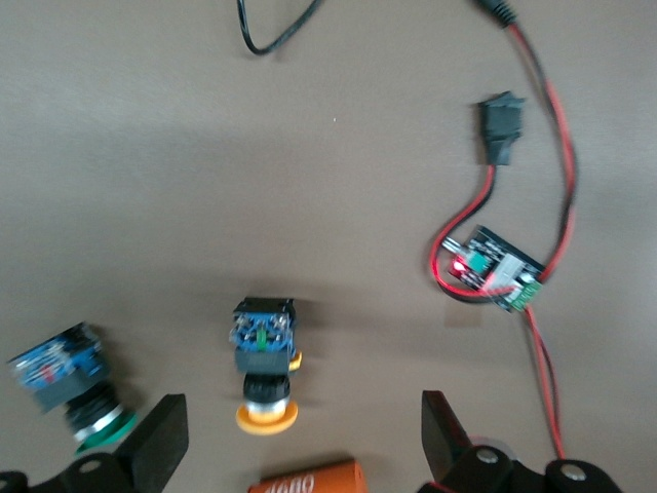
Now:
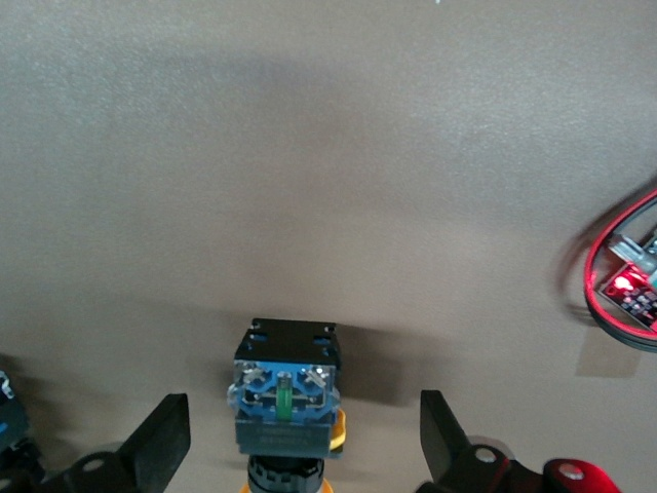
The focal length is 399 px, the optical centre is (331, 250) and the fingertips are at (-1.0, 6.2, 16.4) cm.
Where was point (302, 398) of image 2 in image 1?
[272, 336]
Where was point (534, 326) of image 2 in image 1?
[413, 296]
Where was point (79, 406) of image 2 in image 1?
[141, 358]
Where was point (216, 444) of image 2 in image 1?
[224, 382]
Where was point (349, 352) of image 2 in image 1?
[303, 316]
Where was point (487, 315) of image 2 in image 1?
[384, 290]
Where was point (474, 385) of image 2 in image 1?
[382, 335]
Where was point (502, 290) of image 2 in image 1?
[391, 273]
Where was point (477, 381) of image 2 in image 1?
[384, 332]
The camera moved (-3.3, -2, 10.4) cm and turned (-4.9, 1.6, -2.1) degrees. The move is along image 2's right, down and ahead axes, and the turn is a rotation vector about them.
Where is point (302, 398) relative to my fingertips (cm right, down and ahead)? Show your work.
Match in image 1: (272, 336)
Lens distortion: small
Corrected for the turn = (272, 336) rotated by (4.9, -1.6, 2.1) degrees = (259, 299)
Shift in y = 299 - 398 = -99 px
Pixels from centre = 299 - 250 = 49 px
Depth = (focal length × move down - pixels from centre × move ahead) / shift = (399 × (-2) - 49 × 10.4) / (-99) = (-798 - 509.6) / (-99) = -1307.6 / (-99) = 13.2 cm
Right of the camera = (x - centre x) × depth / focal length = (302 - 331) × 13.2 / 399 = -1.0 cm
Down from the camera = (y - centre y) × depth / focal length = (398 - 250) × 13.2 / 399 = 4.9 cm
Offset = (right, down, depth) - fingertips = (-1.0, 4.9, 13.2) - (-1.0, 6.2, 16.4) = (0.0, -1.3, -3.2) cm
Between the fingers? maybe
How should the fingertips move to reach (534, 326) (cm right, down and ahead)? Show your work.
Match in image 1: (413, 296)
Lens distortion: small
Corrected for the turn = (413, 296) rotated by (4.9, -1.6, 2.1) degrees = (400, 264)
Shift in x = 400 - 534 = -134 px
Pixels from centre = 400 - 331 = 69 px
Depth = (focal length × move right - pixels from centre × move ahead) / shift = (399 × (-3.3) - 69 × 10.4) / (-134) = (-1316.7 - 717.6) / (-134) = -2034.3 / (-134) = 15.2 cm
Right of the camera = (x - centre x) × depth / focal length = (534 - 331) × 15.2 / 399 = 7.7 cm
Down from the camera = (y - centre y) × depth / focal length = (326 - 250) × 15.2 / 399 = 2.9 cm
Offset = (right, down, depth) - fingertips = (7.7, 2.9, 15.2) - (-1.0, 6.2, 16.4) = (8.7, -3.3, -1.2) cm
Between the fingers? no
